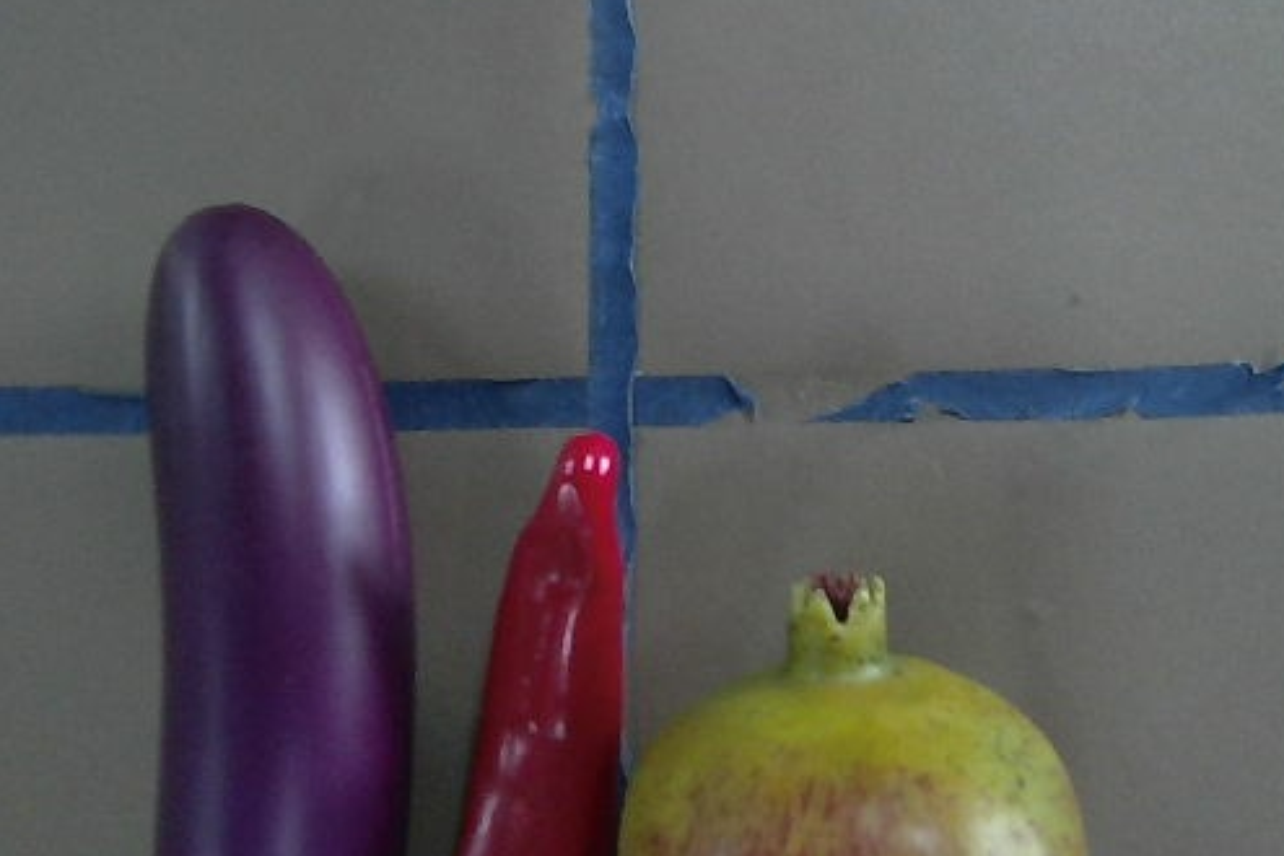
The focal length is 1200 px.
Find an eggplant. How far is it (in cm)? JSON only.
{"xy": [278, 473], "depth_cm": 20.9}
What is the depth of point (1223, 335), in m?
0.242
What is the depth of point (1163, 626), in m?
0.233
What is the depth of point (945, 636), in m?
0.236
